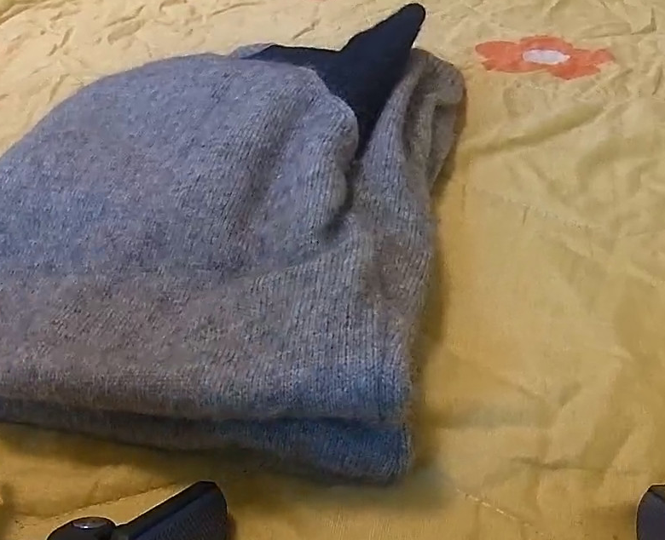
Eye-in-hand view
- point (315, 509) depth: 14.6 cm
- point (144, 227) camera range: 20.3 cm
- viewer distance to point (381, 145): 22.0 cm
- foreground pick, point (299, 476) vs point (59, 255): point (299, 476)
